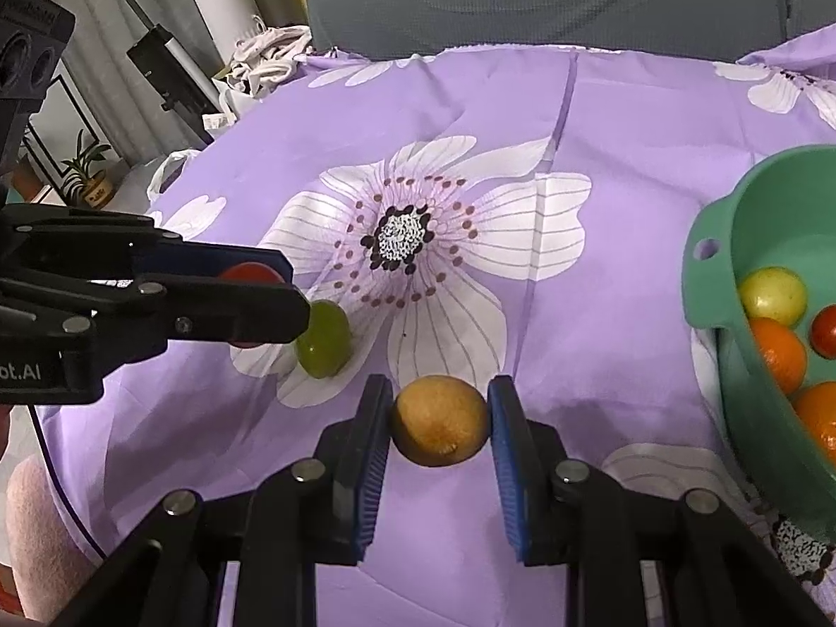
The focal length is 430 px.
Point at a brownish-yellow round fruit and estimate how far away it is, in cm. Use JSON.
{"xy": [439, 421], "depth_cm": 10.1}
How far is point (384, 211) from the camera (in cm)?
28.9
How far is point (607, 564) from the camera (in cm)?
5.2
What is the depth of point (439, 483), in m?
0.174
